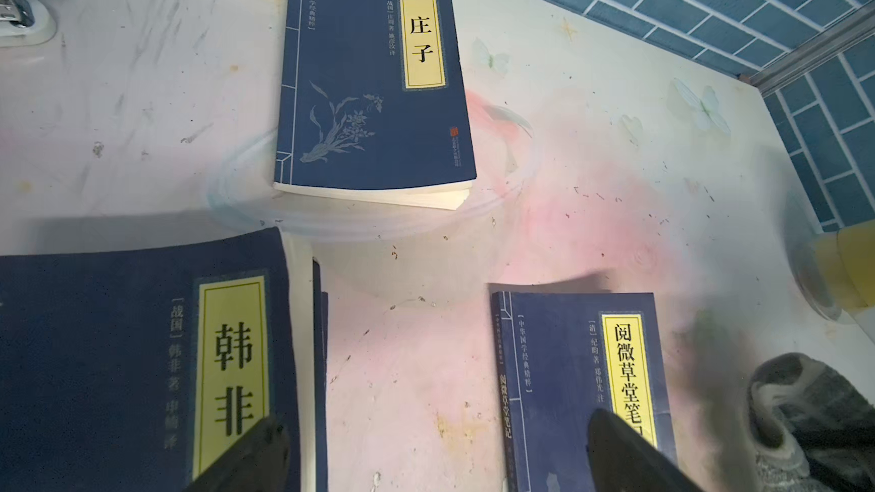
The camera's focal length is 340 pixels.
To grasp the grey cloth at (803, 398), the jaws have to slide right.
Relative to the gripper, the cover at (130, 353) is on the left.
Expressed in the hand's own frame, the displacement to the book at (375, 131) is 4 centimetres left, 4 centimetres up and 18 centimetres forward.
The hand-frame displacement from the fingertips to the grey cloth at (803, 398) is 29 centimetres right, 14 centimetres down and 12 centimetres forward.
